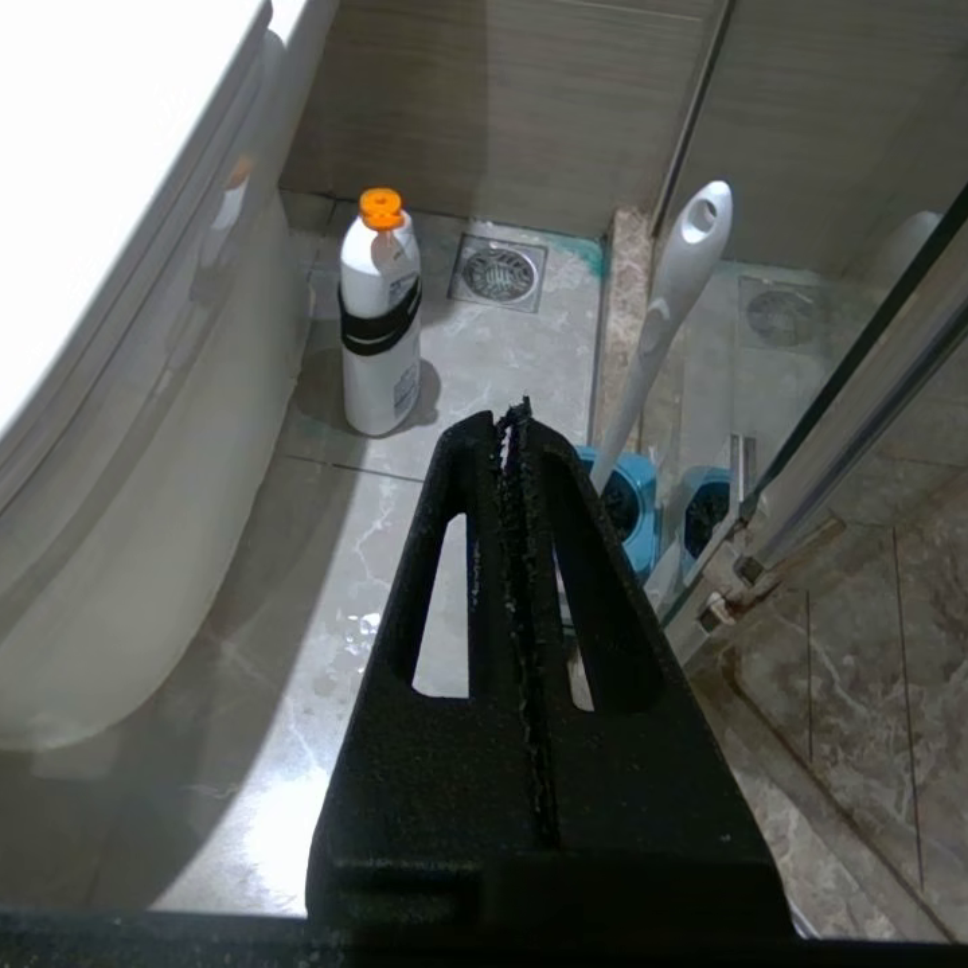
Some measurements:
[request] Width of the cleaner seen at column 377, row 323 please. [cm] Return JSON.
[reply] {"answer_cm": 6.8}
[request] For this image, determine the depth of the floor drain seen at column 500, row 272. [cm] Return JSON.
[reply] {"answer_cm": 96.5}
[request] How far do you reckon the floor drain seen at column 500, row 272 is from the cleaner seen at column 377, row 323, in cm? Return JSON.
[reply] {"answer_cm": 30.4}
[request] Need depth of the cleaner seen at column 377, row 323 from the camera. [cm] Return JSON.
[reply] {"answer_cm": 70.9}
